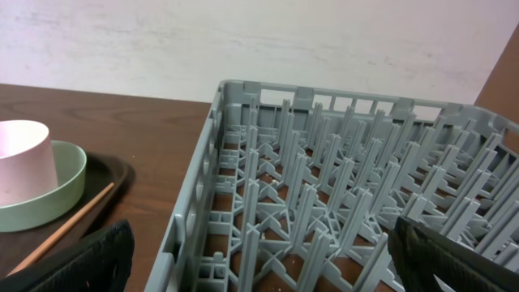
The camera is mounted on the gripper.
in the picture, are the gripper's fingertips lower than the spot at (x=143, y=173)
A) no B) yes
B
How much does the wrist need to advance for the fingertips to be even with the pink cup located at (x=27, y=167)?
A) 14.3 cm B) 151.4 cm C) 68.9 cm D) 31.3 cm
A
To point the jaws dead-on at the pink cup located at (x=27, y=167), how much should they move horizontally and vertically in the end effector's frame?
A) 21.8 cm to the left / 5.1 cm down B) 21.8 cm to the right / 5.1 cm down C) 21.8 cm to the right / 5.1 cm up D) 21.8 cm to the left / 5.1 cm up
A
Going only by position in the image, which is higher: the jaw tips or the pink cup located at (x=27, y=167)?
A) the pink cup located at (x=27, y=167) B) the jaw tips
A
